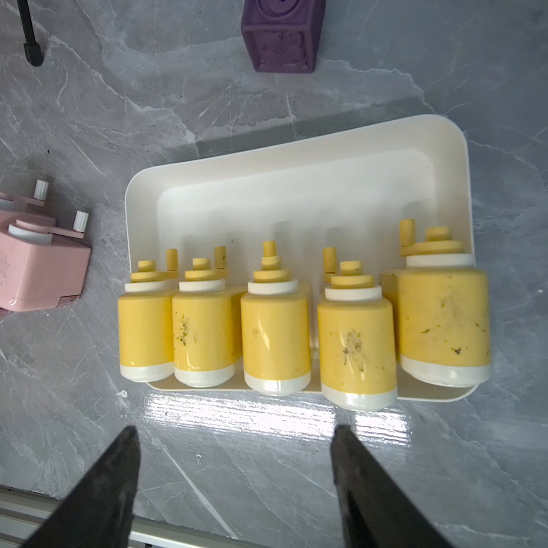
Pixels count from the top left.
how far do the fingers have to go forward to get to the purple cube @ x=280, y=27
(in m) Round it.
Approx. 0.22 m
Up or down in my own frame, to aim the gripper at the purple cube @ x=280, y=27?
Up
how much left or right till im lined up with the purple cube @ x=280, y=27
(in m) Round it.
Right by 0.03 m
